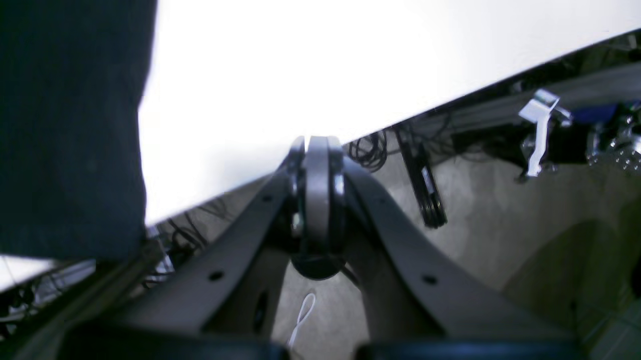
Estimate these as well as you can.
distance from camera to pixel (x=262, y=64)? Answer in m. The distance from the camera to pixel (x=262, y=64) is 0.163 m.
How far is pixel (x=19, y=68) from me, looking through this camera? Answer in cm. The range from the camera to pixel (x=19, y=68) is 12.7 cm.
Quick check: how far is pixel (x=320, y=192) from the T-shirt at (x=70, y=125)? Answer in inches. The Euclidean distance from pixel (x=320, y=192) to the T-shirt at (x=70, y=125) measures 5.3 in.
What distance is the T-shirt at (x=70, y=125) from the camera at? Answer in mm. The depth of the T-shirt at (x=70, y=125) is 134 mm.
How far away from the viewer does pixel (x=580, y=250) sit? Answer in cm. Pixel (x=580, y=250) appears at a camera distance of 137.5 cm.
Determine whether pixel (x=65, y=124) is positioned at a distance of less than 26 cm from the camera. yes
